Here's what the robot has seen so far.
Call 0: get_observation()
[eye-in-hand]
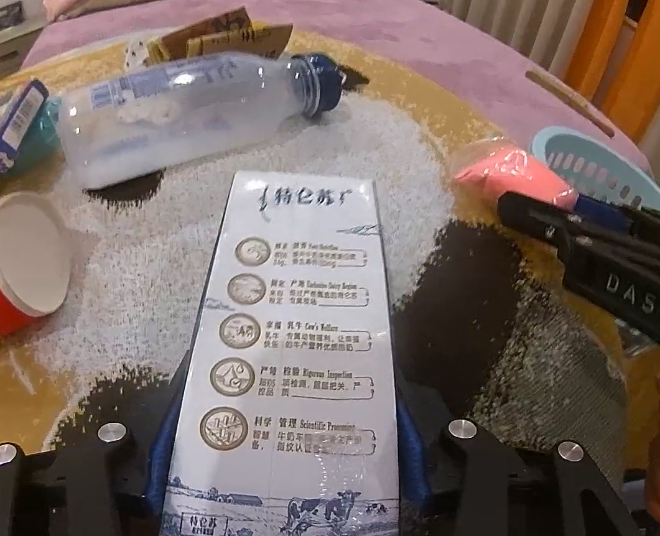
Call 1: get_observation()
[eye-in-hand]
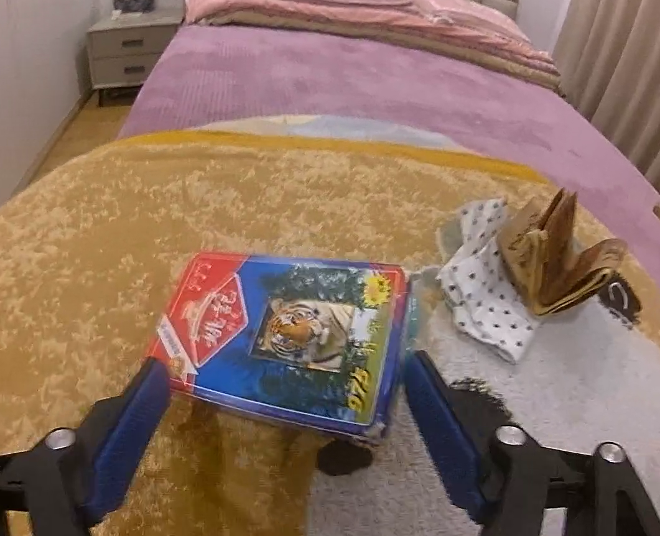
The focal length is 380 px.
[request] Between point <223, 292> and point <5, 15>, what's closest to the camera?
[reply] point <223, 292>
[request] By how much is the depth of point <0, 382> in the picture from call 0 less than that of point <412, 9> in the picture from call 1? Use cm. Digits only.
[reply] 114.2
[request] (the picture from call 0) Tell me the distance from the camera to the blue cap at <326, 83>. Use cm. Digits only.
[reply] 20.7
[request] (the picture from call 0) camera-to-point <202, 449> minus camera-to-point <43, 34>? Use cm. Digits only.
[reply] -76.4
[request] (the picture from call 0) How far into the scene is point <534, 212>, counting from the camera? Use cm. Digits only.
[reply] 16.3
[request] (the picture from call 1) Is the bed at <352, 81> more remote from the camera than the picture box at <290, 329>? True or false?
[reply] true
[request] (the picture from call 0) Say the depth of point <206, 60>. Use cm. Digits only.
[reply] 17.5
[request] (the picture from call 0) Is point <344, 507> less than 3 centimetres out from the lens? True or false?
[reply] false
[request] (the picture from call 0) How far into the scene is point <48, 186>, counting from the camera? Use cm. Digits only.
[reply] 16.9
